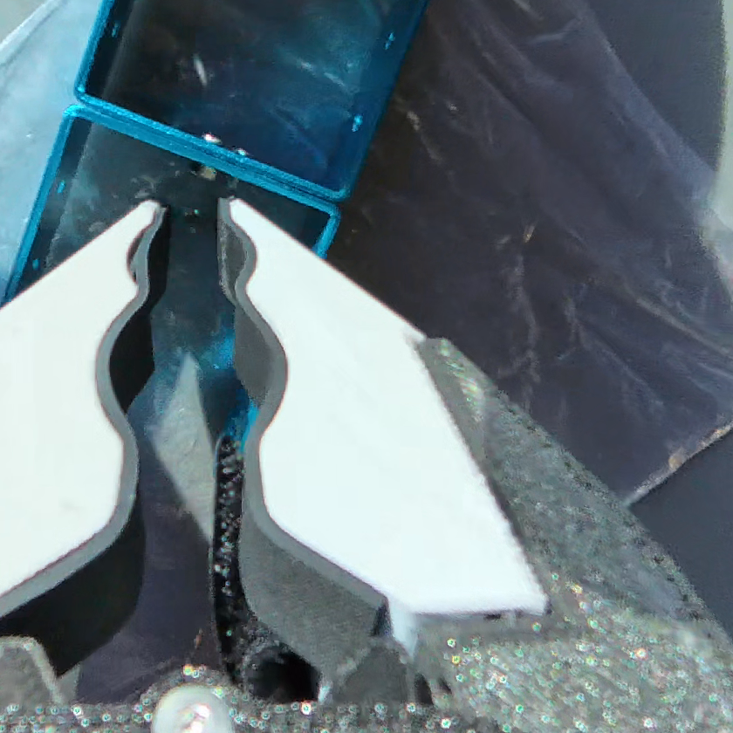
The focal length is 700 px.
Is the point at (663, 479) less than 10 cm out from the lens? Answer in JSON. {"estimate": false}
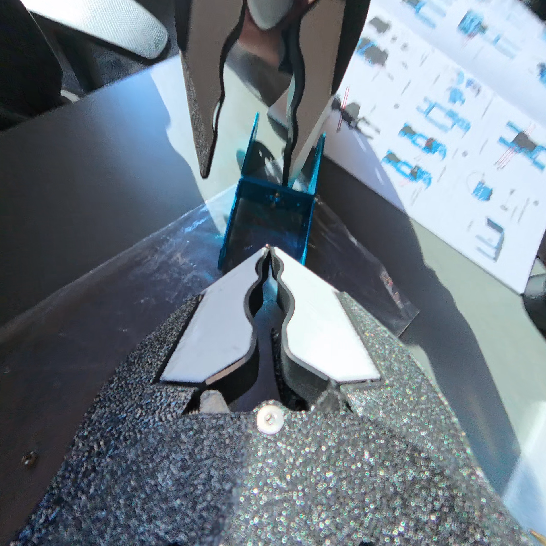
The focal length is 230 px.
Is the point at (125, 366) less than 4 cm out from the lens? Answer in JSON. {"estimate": false}
